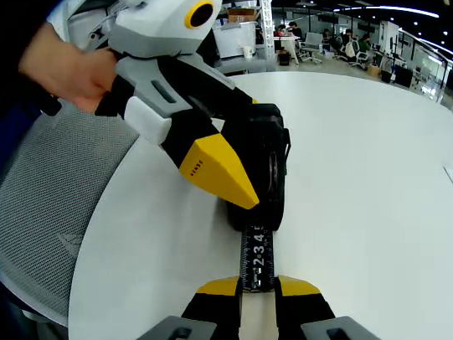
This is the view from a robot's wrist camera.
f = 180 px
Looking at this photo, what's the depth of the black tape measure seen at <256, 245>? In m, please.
Around 0.123 meters.
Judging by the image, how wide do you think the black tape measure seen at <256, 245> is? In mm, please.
Best guess: 23 millimeters.
